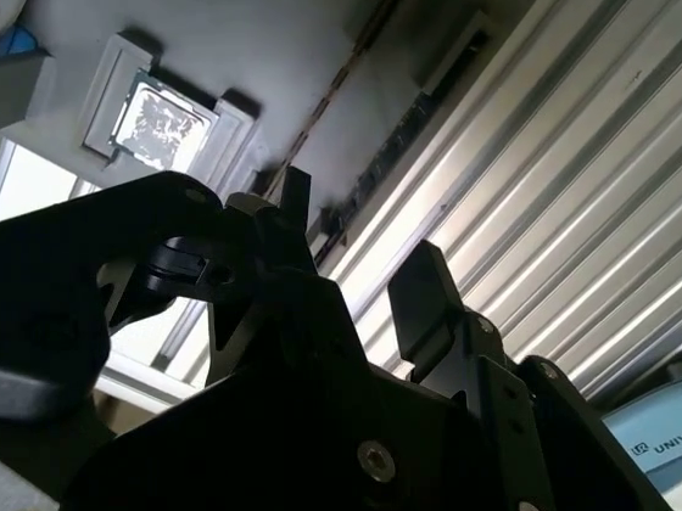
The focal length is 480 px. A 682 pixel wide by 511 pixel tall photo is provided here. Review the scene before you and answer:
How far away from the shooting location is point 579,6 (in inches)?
7.87

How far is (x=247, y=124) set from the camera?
207mm

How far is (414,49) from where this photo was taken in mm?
200

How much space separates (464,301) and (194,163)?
162 mm

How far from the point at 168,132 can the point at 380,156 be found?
0.309 feet

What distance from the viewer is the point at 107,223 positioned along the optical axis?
8.6 centimetres

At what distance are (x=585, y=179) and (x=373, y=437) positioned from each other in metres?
0.218

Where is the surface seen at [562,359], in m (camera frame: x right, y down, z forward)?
(0.136, 0.064, 0.296)

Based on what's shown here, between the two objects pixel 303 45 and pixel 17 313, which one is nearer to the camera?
pixel 17 313

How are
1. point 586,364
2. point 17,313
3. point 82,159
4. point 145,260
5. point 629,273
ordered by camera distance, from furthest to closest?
point 586,364 > point 629,273 > point 82,159 > point 145,260 > point 17,313

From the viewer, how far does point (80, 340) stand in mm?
66

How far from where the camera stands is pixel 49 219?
0.080 metres

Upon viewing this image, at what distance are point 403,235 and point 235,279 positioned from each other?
6.34 inches

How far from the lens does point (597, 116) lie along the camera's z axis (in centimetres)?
22.3

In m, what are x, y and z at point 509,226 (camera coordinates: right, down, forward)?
(0.088, -0.015, 0.251)

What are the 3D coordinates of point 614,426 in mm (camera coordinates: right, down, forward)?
(161, 101, 284)

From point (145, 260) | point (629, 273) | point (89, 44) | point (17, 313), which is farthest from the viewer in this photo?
point (629, 273)

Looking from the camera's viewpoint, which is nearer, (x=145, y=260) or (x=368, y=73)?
(x=145, y=260)

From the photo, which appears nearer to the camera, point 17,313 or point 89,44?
point 17,313

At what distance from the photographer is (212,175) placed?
21.9 cm

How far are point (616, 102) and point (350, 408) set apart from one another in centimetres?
21.8

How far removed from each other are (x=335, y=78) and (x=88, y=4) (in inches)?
4.09

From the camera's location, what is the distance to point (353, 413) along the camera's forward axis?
0.069 metres
